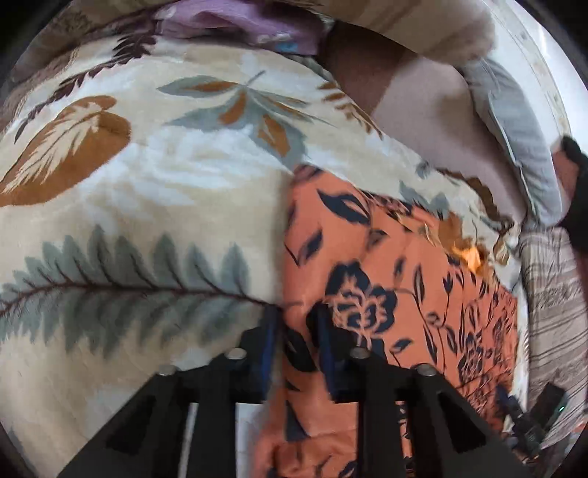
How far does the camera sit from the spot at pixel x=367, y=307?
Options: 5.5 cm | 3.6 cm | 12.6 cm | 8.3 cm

12.6 cm

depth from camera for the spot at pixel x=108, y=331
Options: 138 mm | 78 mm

78 mm

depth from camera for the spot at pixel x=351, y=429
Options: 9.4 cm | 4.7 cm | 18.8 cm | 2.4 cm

9.4 cm

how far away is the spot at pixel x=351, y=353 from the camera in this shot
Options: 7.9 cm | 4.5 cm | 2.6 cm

7.9 cm

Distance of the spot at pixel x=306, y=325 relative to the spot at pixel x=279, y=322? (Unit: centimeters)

1.4 cm

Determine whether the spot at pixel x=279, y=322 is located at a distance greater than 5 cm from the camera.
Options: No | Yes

Yes

